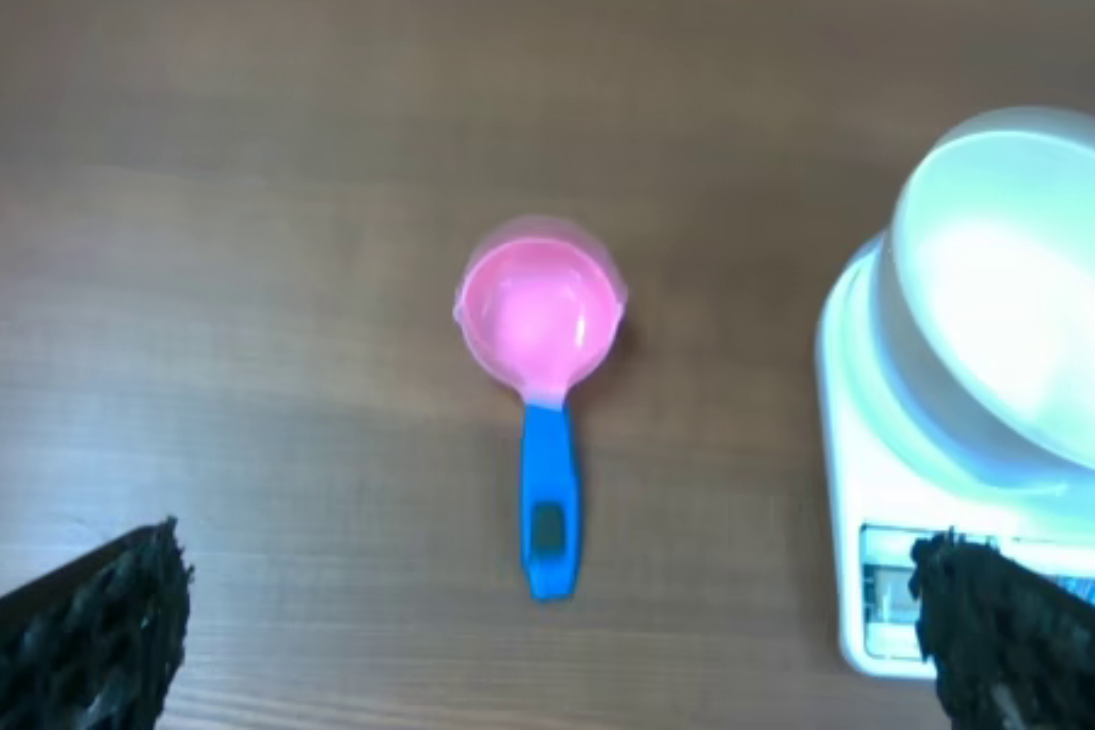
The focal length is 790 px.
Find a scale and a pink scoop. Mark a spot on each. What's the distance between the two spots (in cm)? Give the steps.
Scale: at (1052, 341), depth ≈ 38.4 cm
Pink scoop: at (538, 295), depth ≈ 39.8 cm
Offset across the image ≈ 25.3 cm
Depth offset = 39.8 - 38.4 = 1.4 cm
Total distance = √(offset across the image² + depth offset²) = √(25.3² + 1.4²) = 25.3 cm
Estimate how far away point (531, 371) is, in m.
0.37
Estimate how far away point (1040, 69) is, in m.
0.53
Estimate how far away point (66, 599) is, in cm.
7.4
